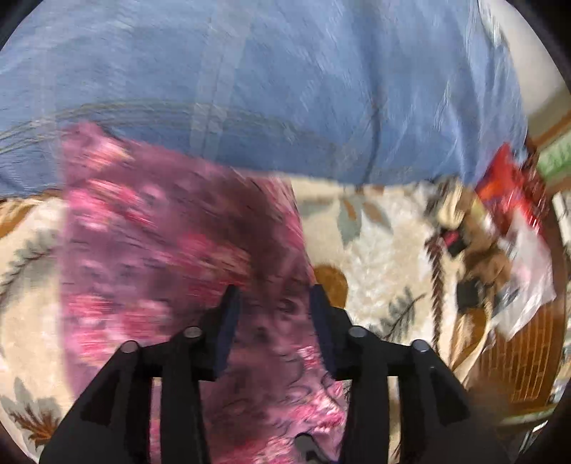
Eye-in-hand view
camera range to the surface at 302,335 ... 6.9 inches.
cream leaf-print blanket (x, y) ... 374,242
the surface at 310,210 z-depth ... 9.9 inches.
